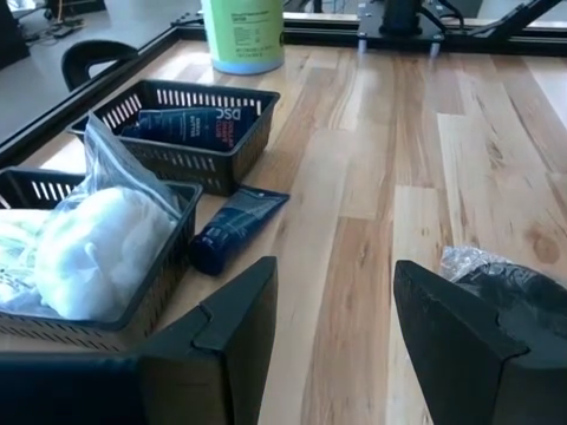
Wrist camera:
* **3D distance between the spot at (294, 189) and the spot at (103, 157):** 16.9 cm
* **Euclidean the spot at (1, 203)–the spot at (375, 309):** 26.8 cm
* **distance camera to the spot at (294, 189):** 33.5 cm
